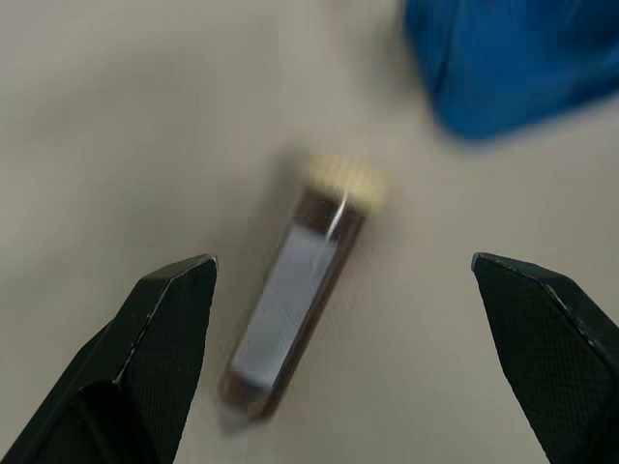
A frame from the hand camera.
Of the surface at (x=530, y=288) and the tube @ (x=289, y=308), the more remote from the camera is the tube @ (x=289, y=308).
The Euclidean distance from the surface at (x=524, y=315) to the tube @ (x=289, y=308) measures 8.2 centimeters.
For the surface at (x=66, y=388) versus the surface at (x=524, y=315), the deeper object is the surface at (x=524, y=315).
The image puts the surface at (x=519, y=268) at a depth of 8.2 centimeters.
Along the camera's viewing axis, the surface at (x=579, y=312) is 6.6 centimeters out.
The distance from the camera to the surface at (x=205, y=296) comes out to 9.4 centimeters.
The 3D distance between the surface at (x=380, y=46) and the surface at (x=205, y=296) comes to 13.4 centimeters.
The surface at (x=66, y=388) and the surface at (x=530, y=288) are 8.3 centimeters apart.
